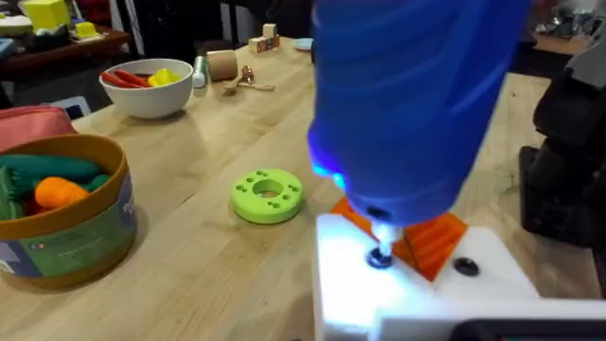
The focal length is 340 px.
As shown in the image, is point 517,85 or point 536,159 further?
point 517,85

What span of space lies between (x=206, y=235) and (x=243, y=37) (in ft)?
8.217

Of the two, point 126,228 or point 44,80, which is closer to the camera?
point 126,228

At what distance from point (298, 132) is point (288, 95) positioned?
157 mm

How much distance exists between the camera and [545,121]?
0.374 meters

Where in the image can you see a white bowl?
(150, 85)

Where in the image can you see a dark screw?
(380,258)

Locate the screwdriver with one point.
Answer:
[407, 95]

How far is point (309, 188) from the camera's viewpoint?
457mm

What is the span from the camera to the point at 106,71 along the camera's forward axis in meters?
0.597

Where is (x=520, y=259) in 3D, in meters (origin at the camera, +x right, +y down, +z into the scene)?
(0.234, 0.091, 0.367)

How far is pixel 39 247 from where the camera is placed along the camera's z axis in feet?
0.924

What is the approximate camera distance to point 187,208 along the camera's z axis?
1.384ft

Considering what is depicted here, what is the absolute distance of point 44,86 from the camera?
292.0 cm

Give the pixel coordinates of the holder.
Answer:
(417, 294)

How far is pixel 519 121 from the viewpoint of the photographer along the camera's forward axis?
62.6 cm

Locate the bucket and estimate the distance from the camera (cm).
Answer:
(66, 227), 28.3 cm

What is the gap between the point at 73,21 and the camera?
1.459 m

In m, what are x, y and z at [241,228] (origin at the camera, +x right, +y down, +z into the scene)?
(-0.067, 0.063, 0.395)

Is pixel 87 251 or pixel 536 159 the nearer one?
pixel 87 251

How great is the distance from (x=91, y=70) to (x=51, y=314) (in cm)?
359.0

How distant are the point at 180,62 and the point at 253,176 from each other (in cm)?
33.8
